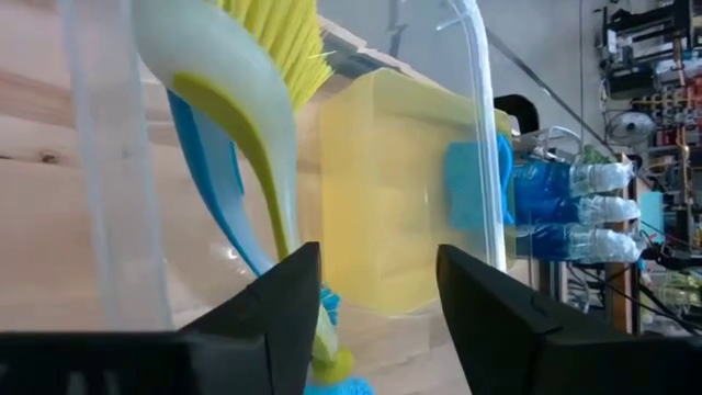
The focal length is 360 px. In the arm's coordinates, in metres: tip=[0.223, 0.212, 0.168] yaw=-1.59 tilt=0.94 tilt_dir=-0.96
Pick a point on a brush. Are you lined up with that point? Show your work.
Brush: pixel (237, 99)
Spot straight below the gripper: (177, 258)
Gap right in the picture ≈ -0.040 m, ignoring height (the point only appears right of the landing spot because of the viewpoint)
Gap up in the picture ≈ 0.047 m
Picture right, in the arm's axes = (cos(yaw), sin(yaw)) = (cos(-1.59), sin(-1.59)) = (-0.019, -1.000)
Picture up, in the arm's axes = (-sin(yaw), cos(yaw)) = (1.000, -0.019)
Move = gap right * picture right + gap up * picture up = -0.040 * (-0.019, -1.000) + 0.047 * (1.000, -0.019) = (0.048, 0.039) m
Goal = tip + move = (0.223, 0.212) + (0.048, 0.039) = (0.271, 0.251) m
Distance to move = sqrt(0.048^2 + 0.039^2) = 0.062 m
Lined up (within 0.02 m)? 0.062 >= 0.02, so no
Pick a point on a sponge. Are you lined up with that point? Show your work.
Sponge: pixel (471, 189)
Spot straight below the gripper: (177, 258)
Gap right in the picture ≈ 0.108 m
Gap up in the picture ≈ 0.039 m
Picture right, in the arm's axes = (cos(yaw), sin(yaw)) = (cos(-1.59), sin(-1.59)) = (-0.019, -1.000)
Picture up, in the arm's axes = (-sin(yaw), cos(yaw)) = (1.000, -0.019)
Move = gap right * picture right + gap up * picture up = 0.108 * (-0.019, -1.000) + 0.039 * (1.000, -0.019) = (0.037, -0.109) m
Goal = tip + move = (0.223, 0.212) + (0.037, -0.109) = (0.260, 0.103) m
Distance to move = sqrt(0.037^2 + (-0.109)^2) = 0.115 m
Lined up (within 0.02 m)? 0.115 >= 0.02, so no
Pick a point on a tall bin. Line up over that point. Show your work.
Tall bin: pixel (104, 165)
Spot straight below the gripper: (177, 258)
Gap right in the picture ≈ -0.043 m
Gap up in the picture ≈ 0.050 m
Picture right, in the arm's axes = (cos(yaw), sin(yaw)) = (cos(-1.59), sin(-1.59)) = (-0.019, -1.000)
Picture up, in the arm's axes = (-sin(yaw), cos(yaw)) = (1.000, -0.019)
Move = gap right * picture right + gap up * picture up = -0.043 * (-0.019, -1.000) + 0.050 * (1.000, -0.019) = (0.051, 0.042) m
Goal = tip + move = (0.223, 0.212) + (0.051, 0.042) = (0.274, 0.254) m
Distance to move = sqrt(0.051^2 + 0.042^2) = 0.066 m
Lined up before the move (within 0.02 m)? 0.066 >= 0.02, so no
